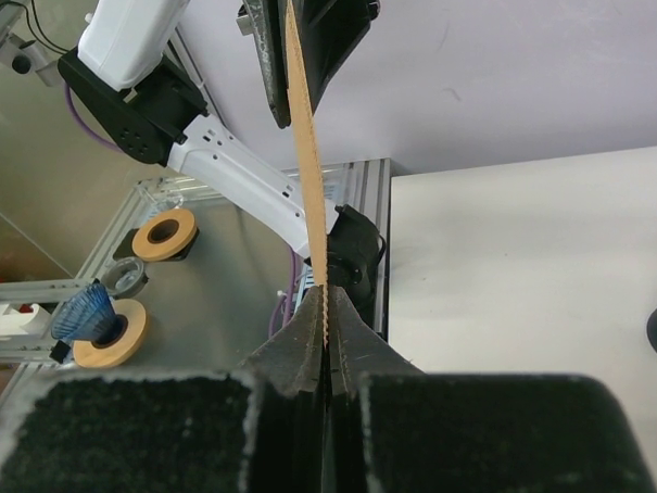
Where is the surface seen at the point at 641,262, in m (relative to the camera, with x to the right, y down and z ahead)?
(0.401, 0.020, 0.537)

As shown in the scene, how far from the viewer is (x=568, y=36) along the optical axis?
1.968ft

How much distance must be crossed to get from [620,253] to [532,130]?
0.872 ft

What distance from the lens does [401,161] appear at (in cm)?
80.6

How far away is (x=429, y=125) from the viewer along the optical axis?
29.17 inches

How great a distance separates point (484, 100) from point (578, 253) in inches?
11.35

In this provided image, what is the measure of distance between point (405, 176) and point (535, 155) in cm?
23.4

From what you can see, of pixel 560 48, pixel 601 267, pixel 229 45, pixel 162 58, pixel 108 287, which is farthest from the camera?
pixel 108 287

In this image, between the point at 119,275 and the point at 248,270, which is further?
the point at 119,275

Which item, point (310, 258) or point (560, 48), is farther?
point (560, 48)

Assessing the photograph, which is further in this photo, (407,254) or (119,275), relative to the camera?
(119,275)

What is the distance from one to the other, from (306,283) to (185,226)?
27.2 cm

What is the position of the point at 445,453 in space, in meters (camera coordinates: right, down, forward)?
(0.008, 0.015, 0.030)

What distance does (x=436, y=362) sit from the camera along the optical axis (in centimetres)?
52.1

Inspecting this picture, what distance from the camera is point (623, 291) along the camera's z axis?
1.695ft

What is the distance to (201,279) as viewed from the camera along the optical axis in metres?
0.71

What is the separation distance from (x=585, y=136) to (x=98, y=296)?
0.83 meters

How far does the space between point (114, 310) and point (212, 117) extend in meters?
0.39

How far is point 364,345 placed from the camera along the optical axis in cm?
9.0

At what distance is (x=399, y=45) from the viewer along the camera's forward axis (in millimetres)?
644

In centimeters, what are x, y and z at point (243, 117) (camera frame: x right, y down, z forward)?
(-15.7, -23.8, 78.3)

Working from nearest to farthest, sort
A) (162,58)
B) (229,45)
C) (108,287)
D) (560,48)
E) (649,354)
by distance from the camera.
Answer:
(162,58) < (649,354) < (560,48) < (229,45) < (108,287)

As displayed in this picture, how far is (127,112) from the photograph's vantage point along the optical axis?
16.06 inches
